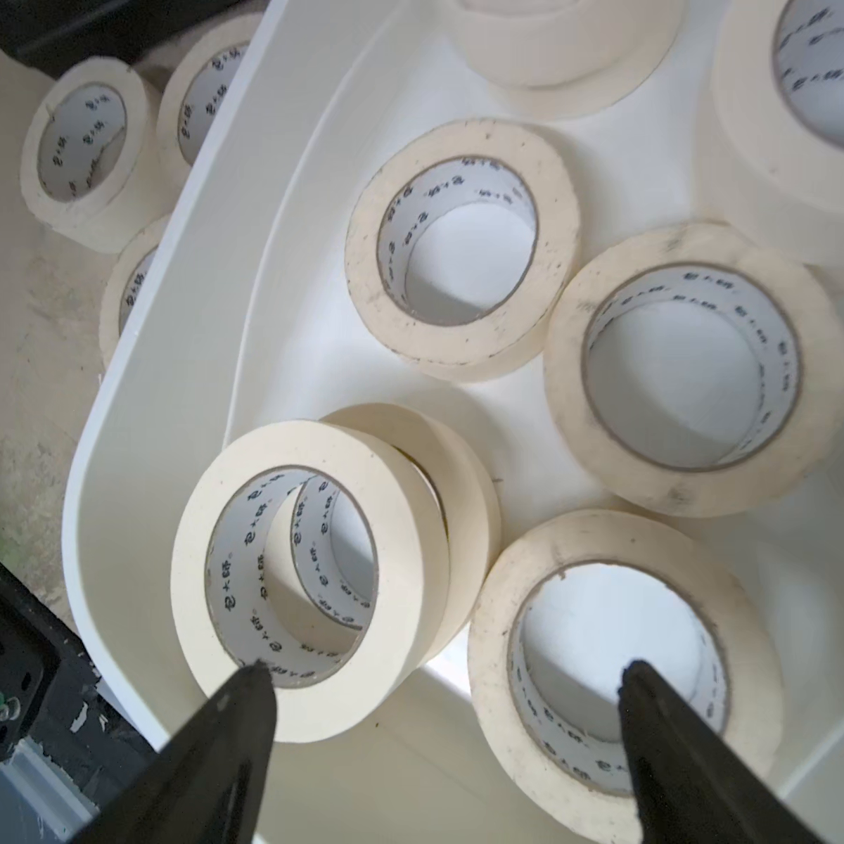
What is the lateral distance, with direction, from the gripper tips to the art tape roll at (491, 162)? right by 0.023 m
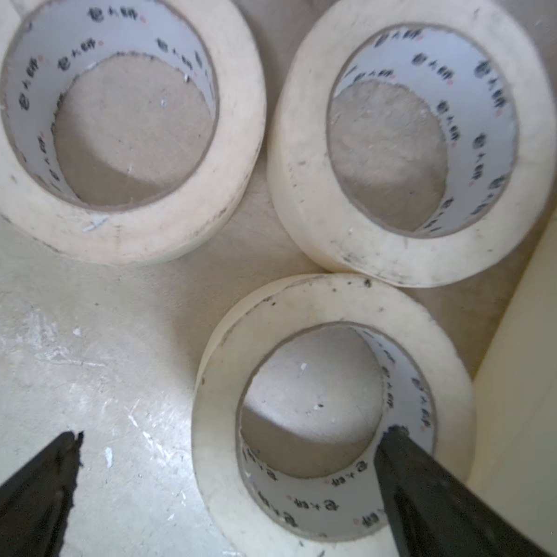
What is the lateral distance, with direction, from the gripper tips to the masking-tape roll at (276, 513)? right by 0.016 m
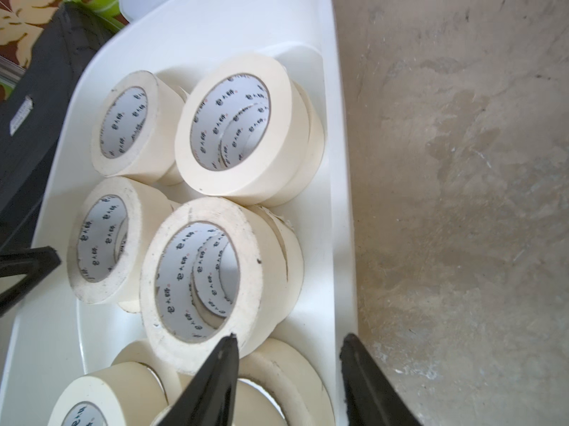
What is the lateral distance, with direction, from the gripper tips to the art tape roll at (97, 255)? left by 0.203 m
